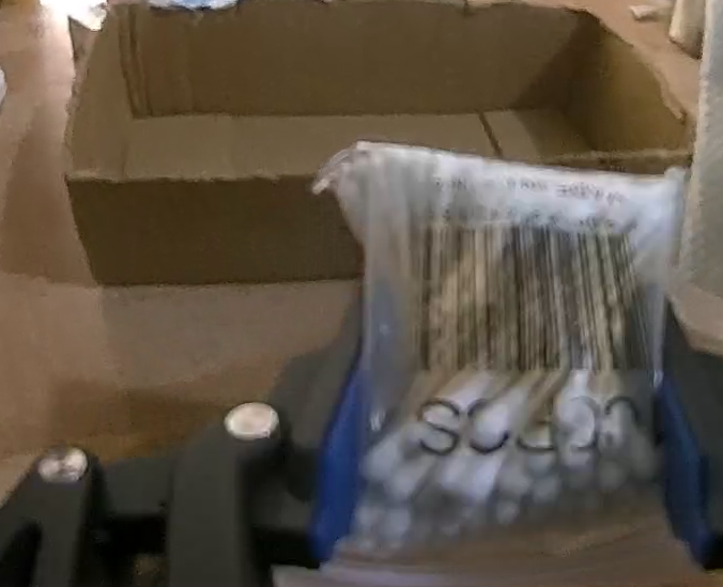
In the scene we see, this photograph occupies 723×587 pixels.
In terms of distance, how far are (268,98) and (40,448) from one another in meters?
0.209

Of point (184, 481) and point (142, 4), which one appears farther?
point (142, 4)

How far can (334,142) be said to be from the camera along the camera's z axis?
0.330 m

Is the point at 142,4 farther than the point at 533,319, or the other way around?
the point at 142,4

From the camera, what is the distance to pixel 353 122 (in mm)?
341

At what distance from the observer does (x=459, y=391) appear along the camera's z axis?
9.7 centimetres

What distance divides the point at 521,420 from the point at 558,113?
0.300 metres

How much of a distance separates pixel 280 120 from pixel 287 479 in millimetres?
281

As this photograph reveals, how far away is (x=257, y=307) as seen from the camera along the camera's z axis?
269 millimetres

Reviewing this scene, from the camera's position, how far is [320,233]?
0.250 m

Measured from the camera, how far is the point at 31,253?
0.274 meters

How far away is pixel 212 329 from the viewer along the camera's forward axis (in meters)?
0.260

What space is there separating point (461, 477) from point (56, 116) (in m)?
0.329

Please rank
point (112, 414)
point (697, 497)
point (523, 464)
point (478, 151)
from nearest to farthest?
point (697, 497)
point (523, 464)
point (112, 414)
point (478, 151)

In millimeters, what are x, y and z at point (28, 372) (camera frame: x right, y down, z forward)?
(-133, 38, 238)

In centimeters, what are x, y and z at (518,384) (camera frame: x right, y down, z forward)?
(2.3, 1.4, 9.7)

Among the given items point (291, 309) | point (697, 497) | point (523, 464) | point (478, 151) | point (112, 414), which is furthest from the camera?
point (478, 151)

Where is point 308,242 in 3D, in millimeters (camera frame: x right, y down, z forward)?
(-21, -19, 254)

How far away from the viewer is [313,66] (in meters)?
0.321

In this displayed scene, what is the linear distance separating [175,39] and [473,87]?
0.161 meters

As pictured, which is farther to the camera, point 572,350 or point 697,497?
point 572,350

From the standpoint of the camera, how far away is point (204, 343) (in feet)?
0.840

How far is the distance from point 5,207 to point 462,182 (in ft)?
0.868
